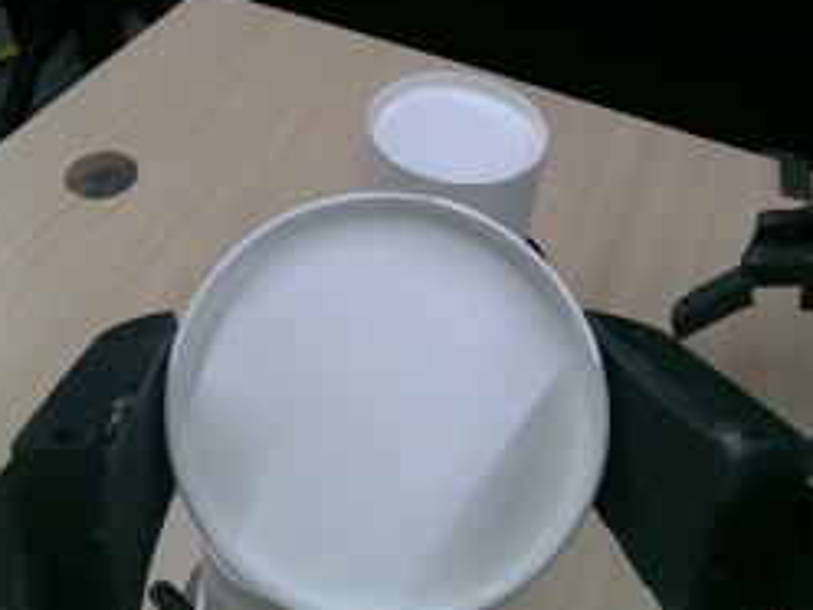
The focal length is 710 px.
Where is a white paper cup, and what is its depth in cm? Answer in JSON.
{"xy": [454, 129], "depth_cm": 21.1}
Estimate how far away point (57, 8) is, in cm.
140.0
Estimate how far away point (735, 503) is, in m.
0.068
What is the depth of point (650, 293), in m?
0.431
